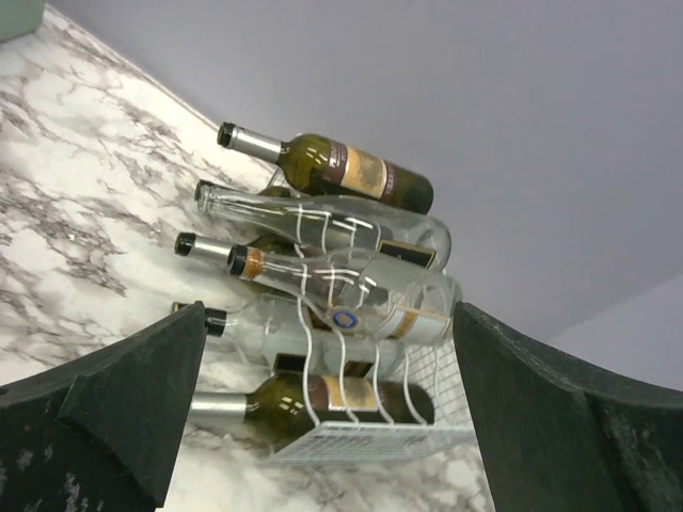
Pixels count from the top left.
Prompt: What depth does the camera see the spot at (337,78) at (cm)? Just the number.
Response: 59.2

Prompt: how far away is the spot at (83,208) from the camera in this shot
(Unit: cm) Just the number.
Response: 49.0

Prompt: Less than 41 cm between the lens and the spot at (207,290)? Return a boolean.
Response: False

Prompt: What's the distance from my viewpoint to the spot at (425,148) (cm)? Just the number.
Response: 61.5

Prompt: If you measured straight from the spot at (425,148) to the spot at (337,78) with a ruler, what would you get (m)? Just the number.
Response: 0.161

